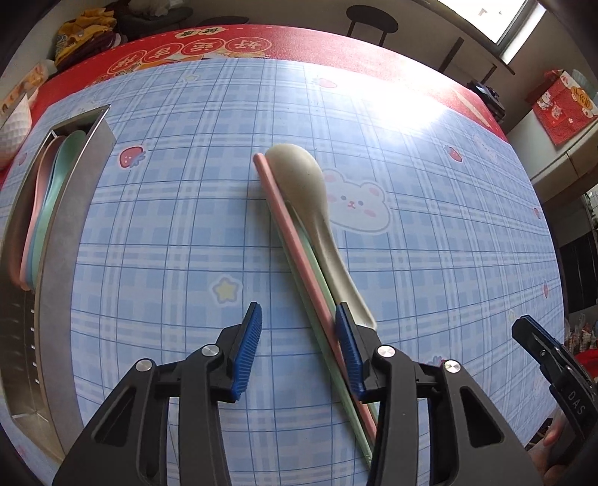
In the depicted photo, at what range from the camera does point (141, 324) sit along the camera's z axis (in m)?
0.11

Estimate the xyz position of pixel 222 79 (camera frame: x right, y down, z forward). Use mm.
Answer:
(-85, -192, 199)

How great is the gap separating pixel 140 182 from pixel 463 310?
0.28 meters

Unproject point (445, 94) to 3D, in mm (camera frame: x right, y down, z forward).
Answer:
(295, -307, 307)

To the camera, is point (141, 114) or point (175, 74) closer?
point (141, 114)

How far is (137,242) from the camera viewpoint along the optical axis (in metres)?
0.13

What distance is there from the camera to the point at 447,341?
142 millimetres

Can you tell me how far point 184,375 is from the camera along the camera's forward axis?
6.4 centimetres

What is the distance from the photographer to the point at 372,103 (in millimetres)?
224

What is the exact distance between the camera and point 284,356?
4.87 inches

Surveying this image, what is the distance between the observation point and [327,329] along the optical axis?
0.401 feet

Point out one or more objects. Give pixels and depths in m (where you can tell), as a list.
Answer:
- metal utensil holder (75,209)
- pink chopstick (295,239): 0.134 m
- green chopstick (324,284): 0.134 m
- cream spoon (317,209): 0.144 m
- white dimpled bowl (12,131)
- black stool (370,19)

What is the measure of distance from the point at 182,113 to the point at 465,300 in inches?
12.20

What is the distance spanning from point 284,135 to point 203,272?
12.8 centimetres

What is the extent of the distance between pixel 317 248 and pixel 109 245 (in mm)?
147

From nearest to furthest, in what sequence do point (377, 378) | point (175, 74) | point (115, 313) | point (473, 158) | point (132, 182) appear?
point (377, 378) → point (115, 313) → point (132, 182) → point (175, 74) → point (473, 158)

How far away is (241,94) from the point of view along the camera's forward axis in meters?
0.19

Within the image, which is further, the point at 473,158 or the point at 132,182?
the point at 473,158
